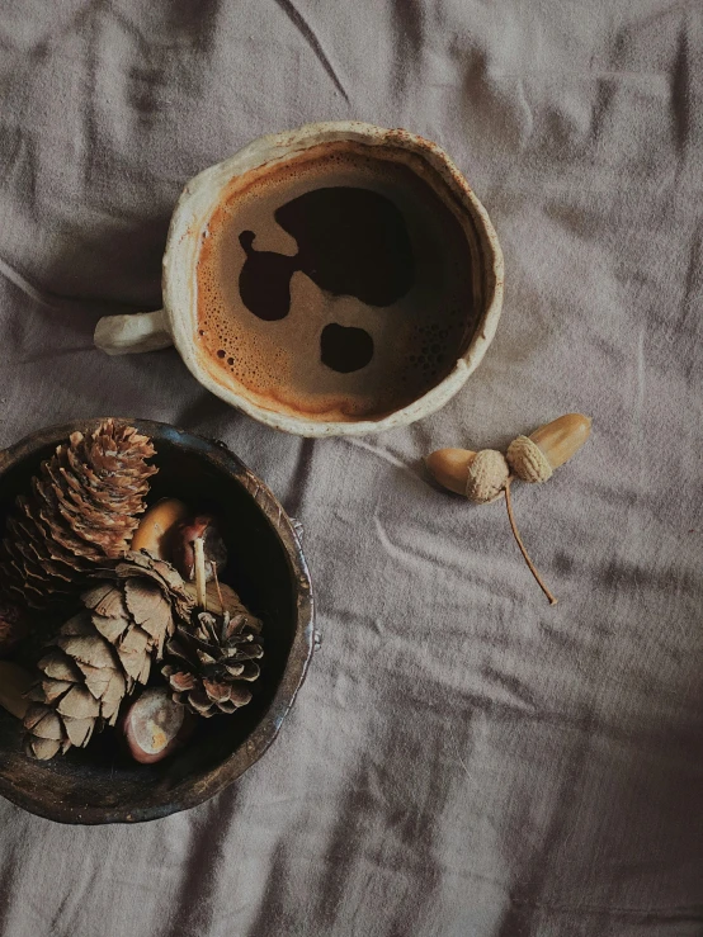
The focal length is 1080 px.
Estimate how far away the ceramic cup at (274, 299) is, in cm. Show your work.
Opposite edges: (94, 327), (498, 325)
True span ≈ 11.7 cm
Span in the image = √((498 − 94)² + (327 − 325)²) = 404 px
Distance from the camera = focal length × true span ÷ span in the image = 1080 × 11.7 ÷ 404 = 31.3 cm
